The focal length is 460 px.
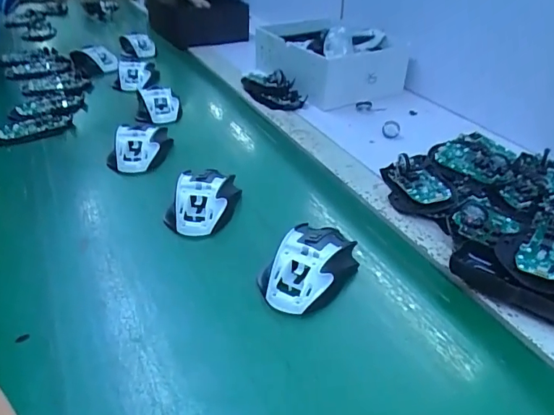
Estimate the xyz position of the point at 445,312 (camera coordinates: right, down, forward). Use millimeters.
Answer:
(152, 95, 411)

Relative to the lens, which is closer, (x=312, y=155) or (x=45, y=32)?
(x=312, y=155)

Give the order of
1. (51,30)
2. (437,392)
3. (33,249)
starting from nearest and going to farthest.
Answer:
(437,392), (33,249), (51,30)

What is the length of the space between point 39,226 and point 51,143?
0.19m

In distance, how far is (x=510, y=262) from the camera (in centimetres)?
43.2

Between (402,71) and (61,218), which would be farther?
(402,71)

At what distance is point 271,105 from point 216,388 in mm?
541

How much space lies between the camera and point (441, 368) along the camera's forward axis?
358 mm

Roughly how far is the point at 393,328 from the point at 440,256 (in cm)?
12.3

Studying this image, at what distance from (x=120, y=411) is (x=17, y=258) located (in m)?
0.23

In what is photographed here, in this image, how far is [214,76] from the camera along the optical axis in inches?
33.95

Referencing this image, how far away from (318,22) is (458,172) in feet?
1.78

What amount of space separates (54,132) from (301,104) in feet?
1.32

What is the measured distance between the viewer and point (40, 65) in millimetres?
894

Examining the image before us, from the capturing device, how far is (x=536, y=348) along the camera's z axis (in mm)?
381

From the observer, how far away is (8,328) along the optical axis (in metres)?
0.39

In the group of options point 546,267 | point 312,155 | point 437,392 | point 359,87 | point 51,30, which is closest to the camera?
point 437,392

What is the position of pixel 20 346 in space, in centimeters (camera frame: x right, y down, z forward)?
(-21.1, 11.5, 37.6)

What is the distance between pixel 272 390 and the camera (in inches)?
13.36

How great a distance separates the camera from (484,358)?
1.212 ft

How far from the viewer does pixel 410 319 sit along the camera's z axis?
1.312ft

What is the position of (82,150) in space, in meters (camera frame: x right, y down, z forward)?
(-0.274, -0.080, 0.643)

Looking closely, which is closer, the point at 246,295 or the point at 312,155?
the point at 246,295
